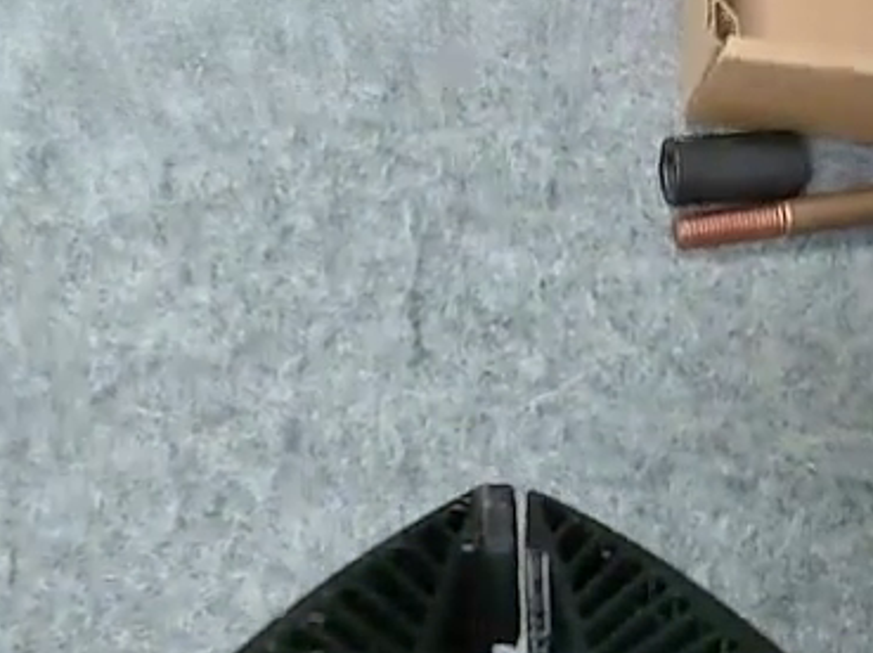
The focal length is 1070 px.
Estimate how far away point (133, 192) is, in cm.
28.1
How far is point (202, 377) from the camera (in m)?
0.269
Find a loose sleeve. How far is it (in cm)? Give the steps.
Location: (734, 164)
Edge pixels: (658, 172), (812, 165)
Apparent size = √((812 − 658)² + (172 − 165)²) = 154 px
Real size ≈ 4.0 cm
Distance = focal length × real size / apparent size = 1070 × 4.0 / 154 = 27.8 cm
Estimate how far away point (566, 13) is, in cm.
30.0
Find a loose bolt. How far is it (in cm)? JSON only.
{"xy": [817, 214], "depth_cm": 27.8}
